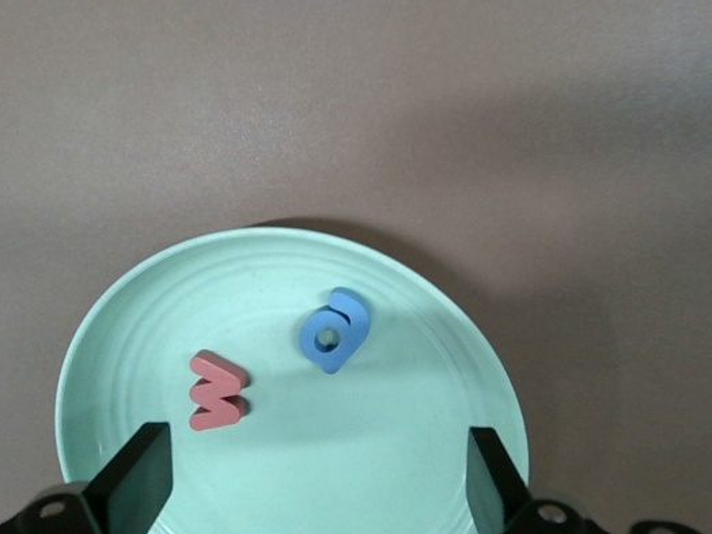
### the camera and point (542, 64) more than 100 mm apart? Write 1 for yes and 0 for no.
1

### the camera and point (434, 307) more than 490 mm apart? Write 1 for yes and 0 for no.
0

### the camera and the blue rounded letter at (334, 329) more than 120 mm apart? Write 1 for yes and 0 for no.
1

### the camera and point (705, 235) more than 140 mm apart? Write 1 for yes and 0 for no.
1

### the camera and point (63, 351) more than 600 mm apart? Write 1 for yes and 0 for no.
0

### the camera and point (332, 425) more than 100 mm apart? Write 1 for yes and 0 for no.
1

